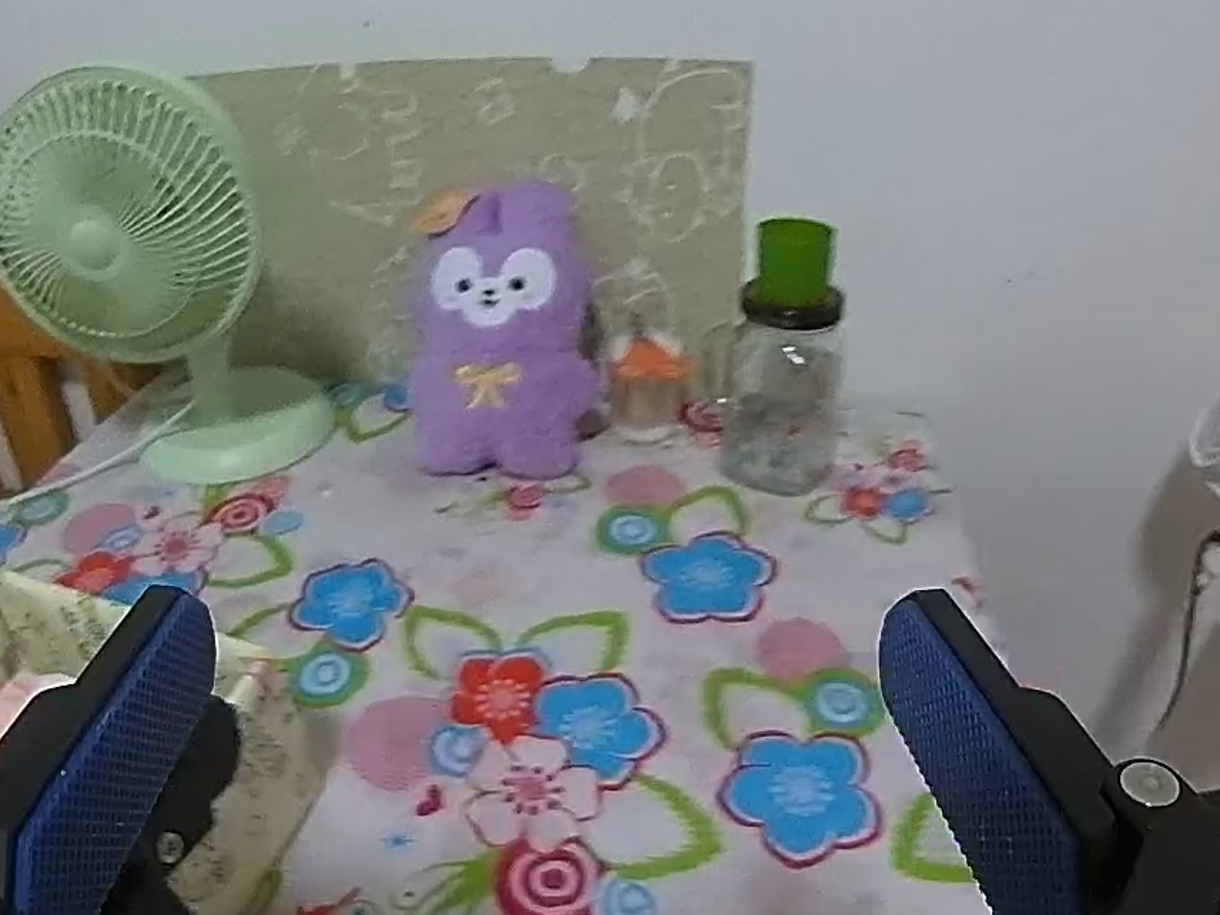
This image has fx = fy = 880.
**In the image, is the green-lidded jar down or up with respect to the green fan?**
down

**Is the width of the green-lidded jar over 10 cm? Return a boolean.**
false

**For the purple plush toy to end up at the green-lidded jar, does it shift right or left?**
right

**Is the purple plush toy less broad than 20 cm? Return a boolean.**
true

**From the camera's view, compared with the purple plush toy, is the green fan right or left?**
left

